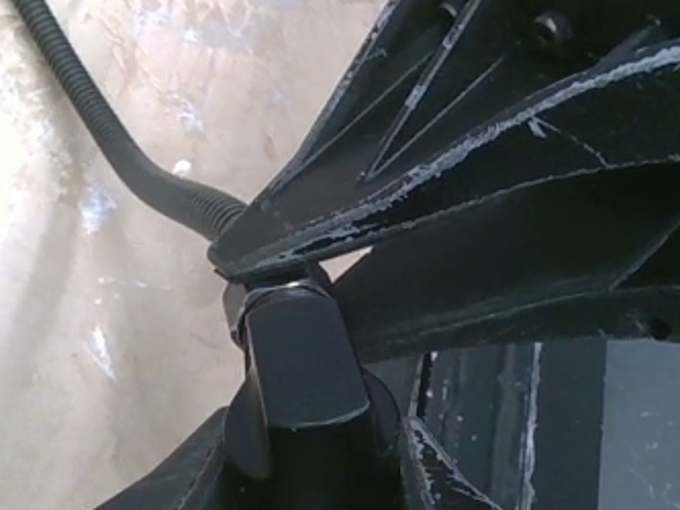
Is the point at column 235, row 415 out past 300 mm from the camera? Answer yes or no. no
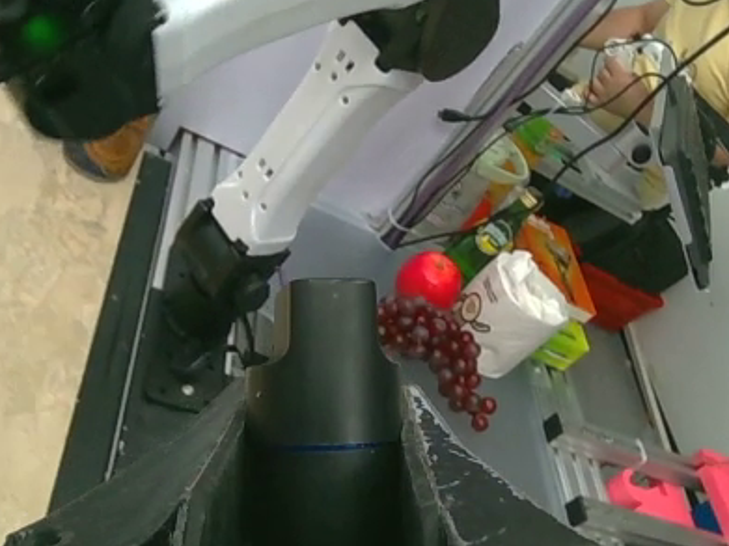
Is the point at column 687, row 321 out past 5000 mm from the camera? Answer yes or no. no
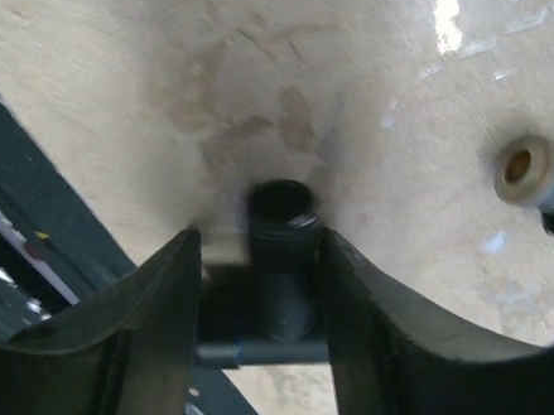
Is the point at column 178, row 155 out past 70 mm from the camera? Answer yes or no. yes
